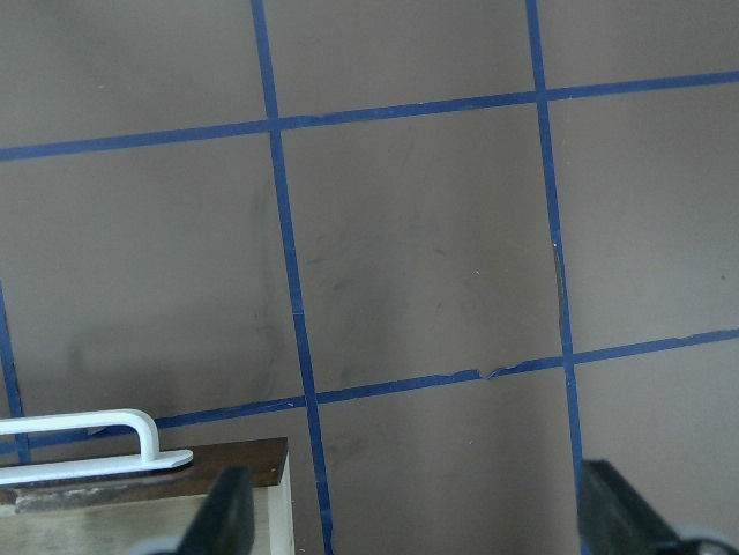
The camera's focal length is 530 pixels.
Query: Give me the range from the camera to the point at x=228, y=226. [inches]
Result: 17.9 inches.
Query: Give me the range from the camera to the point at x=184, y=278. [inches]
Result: 17.8 inches.
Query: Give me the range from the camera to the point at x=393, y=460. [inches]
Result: 18.9 inches.
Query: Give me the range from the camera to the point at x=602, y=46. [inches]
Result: 18.8 inches.
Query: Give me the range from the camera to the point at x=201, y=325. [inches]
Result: 18.0 inches.
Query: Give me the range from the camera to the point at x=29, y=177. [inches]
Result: 17.1 inches.
